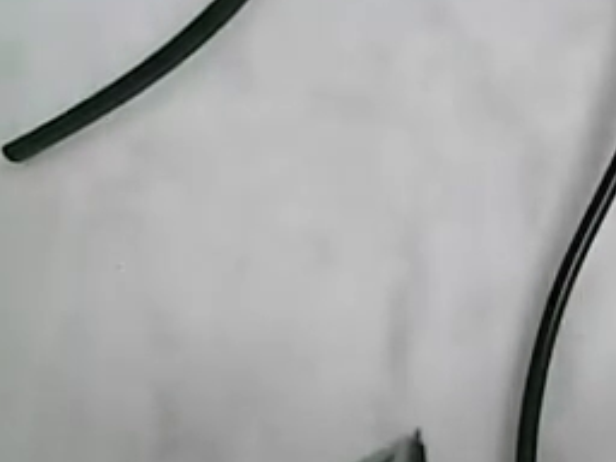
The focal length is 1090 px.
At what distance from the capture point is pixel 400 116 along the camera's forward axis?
0.181 meters

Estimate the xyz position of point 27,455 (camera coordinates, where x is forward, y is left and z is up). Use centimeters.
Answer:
(18.3, 4.4, -3.6)

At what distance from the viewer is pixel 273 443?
175 millimetres

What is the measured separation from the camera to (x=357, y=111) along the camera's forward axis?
182 millimetres

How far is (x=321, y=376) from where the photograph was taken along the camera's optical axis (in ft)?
0.577

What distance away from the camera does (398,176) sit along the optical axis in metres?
0.179

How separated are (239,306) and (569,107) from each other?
6.3 centimetres

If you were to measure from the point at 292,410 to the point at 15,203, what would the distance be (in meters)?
0.059

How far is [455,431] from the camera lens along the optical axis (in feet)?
0.554

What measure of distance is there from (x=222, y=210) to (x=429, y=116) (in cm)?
3.8

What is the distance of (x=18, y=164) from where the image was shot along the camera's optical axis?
0.634ft

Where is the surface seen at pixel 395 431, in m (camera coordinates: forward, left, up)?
(0.171, -0.014, -0.032)

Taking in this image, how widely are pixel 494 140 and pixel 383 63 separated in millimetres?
23

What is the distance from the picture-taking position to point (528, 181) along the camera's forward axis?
0.572ft

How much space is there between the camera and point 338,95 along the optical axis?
18.3 centimetres

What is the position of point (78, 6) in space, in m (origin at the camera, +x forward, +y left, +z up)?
(0.195, 0.038, 0.038)

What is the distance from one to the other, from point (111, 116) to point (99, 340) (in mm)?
38
